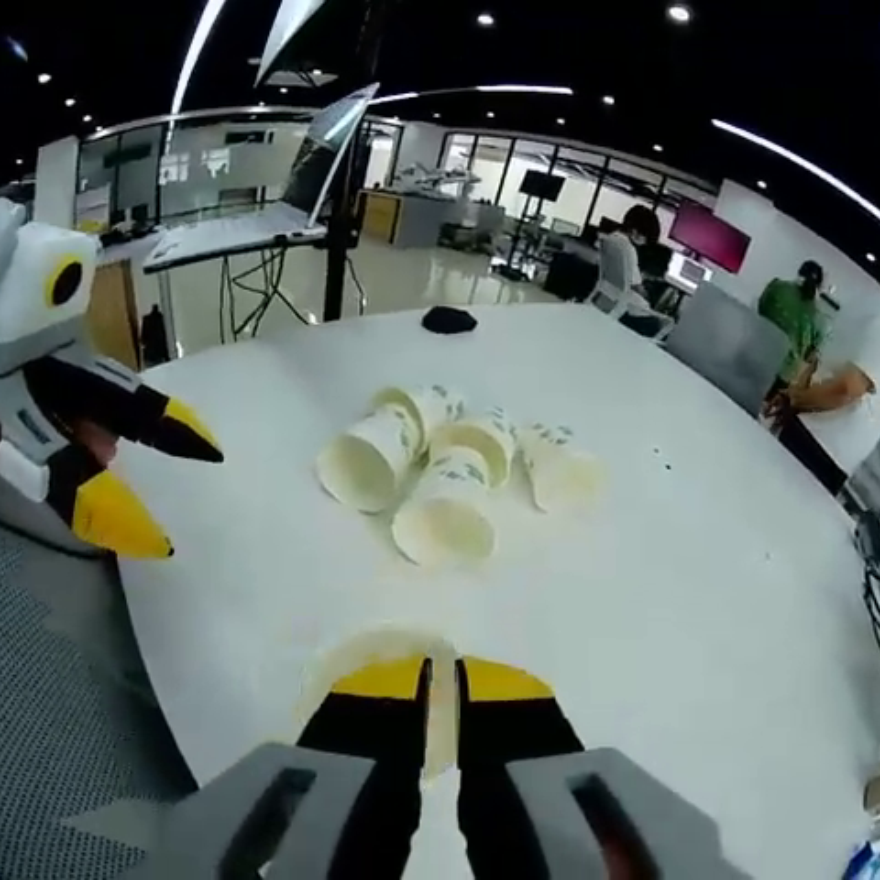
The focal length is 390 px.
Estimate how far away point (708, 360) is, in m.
1.197
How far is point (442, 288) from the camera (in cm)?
309.4
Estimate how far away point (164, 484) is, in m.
0.287
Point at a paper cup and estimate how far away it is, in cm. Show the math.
Pixel: (444, 527)
Edges: (398, 511), (483, 502)
Size in the image = √((483 - 398)² + (511 - 502)²) = 85 px
Real size ≈ 6.1 cm
Depth = focal length · real size / size in the image = 390 · 6.1 / 85 = 28.0 cm
